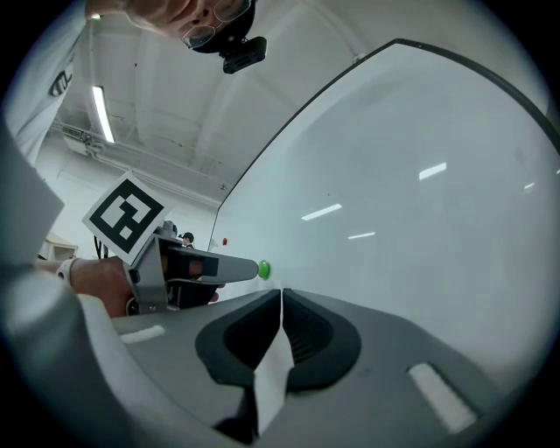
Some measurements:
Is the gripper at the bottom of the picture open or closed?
Closed, or nearly so
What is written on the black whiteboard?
The board isn't black; it is white, and no writing can be seen on it.
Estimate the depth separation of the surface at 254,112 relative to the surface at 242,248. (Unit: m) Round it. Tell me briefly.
That's about 1.57 m.
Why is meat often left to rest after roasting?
Resting lets the juices settle back into the meat, so less runs out when it is cut.
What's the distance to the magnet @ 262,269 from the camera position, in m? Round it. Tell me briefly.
About 0.21 m.
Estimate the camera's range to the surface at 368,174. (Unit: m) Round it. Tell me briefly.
Somewhere near 0.12 m.
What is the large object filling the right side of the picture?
A whiteboard
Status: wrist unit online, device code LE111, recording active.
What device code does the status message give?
The device code is LE111.
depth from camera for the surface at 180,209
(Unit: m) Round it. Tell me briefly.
The camera is 2.82 m from the surface at 180,209.
